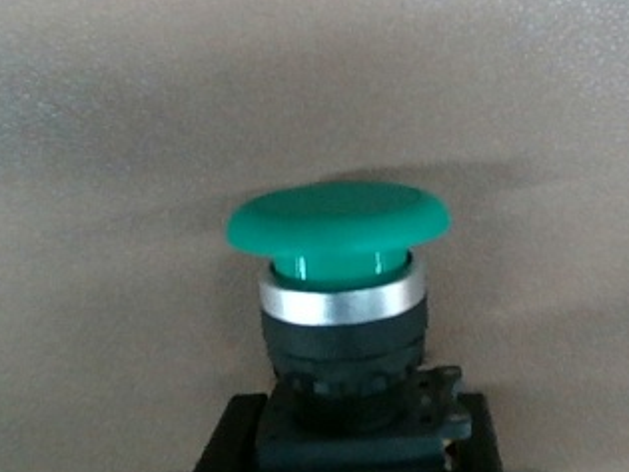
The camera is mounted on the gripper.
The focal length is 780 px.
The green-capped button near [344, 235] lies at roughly 13 cm from the camera.
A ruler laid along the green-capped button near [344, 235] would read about 4 cm.
